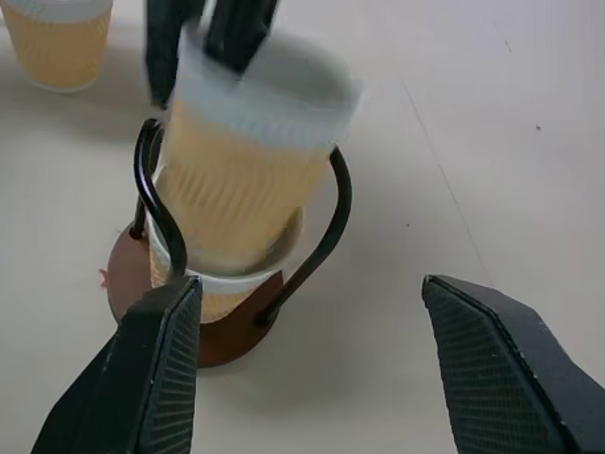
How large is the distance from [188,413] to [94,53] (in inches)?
11.97

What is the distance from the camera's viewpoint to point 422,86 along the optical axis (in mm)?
474

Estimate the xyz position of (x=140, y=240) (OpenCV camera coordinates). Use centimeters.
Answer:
(-9.7, 0.8, 30.8)

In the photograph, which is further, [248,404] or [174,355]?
[248,404]

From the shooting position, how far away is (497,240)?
419 millimetres

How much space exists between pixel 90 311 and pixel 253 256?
0.393 ft

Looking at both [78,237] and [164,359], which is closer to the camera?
[164,359]

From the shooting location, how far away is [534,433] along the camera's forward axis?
0.067 meters

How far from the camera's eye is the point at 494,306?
0.085 m

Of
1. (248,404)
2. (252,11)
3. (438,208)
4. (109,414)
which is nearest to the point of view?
(109,414)

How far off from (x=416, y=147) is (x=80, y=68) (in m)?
0.262

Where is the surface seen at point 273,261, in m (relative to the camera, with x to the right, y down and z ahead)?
(-0.013, 0.015, 0.230)

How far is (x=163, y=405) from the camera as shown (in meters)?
0.067

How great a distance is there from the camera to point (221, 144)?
178mm

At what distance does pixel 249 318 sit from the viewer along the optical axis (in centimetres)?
30.7

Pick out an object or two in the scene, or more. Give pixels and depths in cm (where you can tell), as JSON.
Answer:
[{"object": "holder", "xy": [227, 342], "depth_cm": 29.7}, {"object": "counter", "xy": [479, 148]}]

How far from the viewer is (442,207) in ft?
1.360

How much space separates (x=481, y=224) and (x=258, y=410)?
23.3cm
